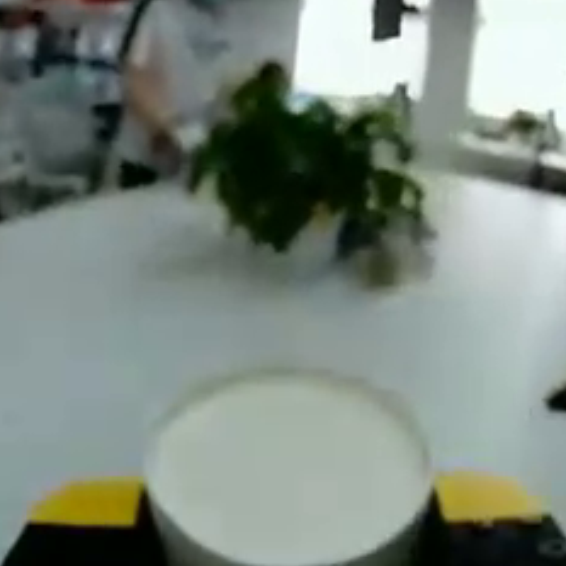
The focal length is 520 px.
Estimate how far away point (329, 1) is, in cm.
523.3
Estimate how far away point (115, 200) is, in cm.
124.3
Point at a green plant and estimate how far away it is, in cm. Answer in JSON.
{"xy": [283, 168], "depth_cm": 76.2}
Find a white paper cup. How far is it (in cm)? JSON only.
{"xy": [287, 479], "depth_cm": 8.7}
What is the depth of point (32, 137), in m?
2.360
